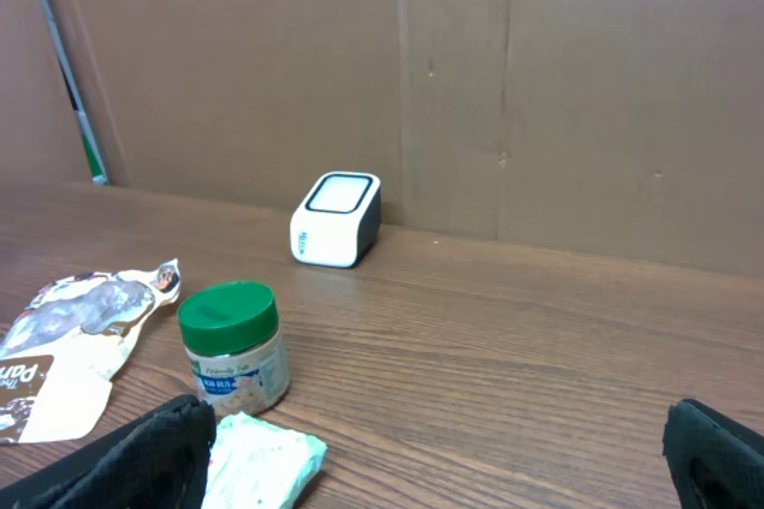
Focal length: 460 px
[INFO] range to the jar from gripper tips: 27.2 cm
[INFO] the green packet at (265, 457) z-depth: 27.3 cm
[INFO] the green packet at (265, 457) left/right from fingers: 11.0 cm to the left
[INFO] the green packet at (265, 457) vert. offset from the gripper axis, wrist cam: 15.3 cm down
